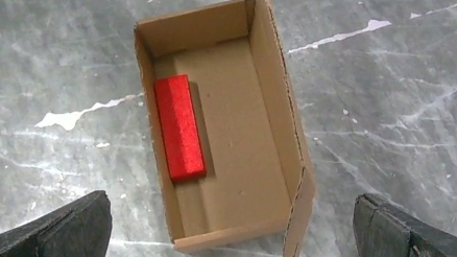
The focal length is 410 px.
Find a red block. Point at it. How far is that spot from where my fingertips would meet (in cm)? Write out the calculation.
Where the fingertips would meet: pixel (239, 197), depth ~ 14.9 cm
Red block: pixel (185, 161), depth ~ 32.5 cm
Ahead = object depth - fingertip depth = 32.5 - 14.9 = 17.6 cm
Right of the fingertips ~ -4.6 cm
Down from the fingertips ~ -0.8 cm
Distance = sqrt(ahead**2 + right**2 + down**2) = sqrt(17.6**2 + (-4.6)**2 + (-0.8)**2) = 18.2 cm
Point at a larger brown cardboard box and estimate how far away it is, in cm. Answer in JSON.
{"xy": [255, 192], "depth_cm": 33.1}
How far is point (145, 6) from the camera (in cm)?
38.8
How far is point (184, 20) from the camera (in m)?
0.329
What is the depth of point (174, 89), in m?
0.342
